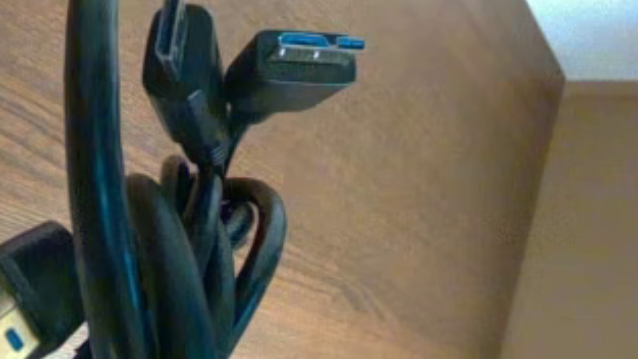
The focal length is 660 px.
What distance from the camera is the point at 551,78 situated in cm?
97.3

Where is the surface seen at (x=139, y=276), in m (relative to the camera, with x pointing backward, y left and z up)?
(-0.084, 0.023, -0.013)

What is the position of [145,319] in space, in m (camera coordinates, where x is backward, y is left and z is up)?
(-0.082, 0.022, -0.018)

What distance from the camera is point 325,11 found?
50.4 cm

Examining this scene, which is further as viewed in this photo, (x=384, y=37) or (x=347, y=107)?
(x=384, y=37)

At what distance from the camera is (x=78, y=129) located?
85 mm

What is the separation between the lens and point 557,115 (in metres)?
1.01

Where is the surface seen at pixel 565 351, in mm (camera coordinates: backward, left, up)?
(-912, -306, -220)

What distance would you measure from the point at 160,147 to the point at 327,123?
17.8cm

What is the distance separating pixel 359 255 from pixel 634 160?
51.9 cm

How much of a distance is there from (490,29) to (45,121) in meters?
0.57

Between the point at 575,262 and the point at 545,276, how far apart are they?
0.04 m

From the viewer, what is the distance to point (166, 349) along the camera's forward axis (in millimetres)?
81

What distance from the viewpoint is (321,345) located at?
0.56 m

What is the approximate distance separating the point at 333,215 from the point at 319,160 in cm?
5.3

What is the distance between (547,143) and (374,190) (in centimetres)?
47.5

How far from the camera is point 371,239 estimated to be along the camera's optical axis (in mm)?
608

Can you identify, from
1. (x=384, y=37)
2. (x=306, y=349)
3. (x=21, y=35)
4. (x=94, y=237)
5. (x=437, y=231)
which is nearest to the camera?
(x=94, y=237)

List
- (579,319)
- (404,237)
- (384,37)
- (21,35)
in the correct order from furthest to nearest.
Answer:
(579,319) > (404,237) > (384,37) > (21,35)

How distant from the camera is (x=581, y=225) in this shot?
3.119 feet

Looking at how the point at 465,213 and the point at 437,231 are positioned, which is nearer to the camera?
the point at 437,231

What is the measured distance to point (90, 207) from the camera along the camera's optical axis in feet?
0.27

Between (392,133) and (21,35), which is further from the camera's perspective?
(392,133)
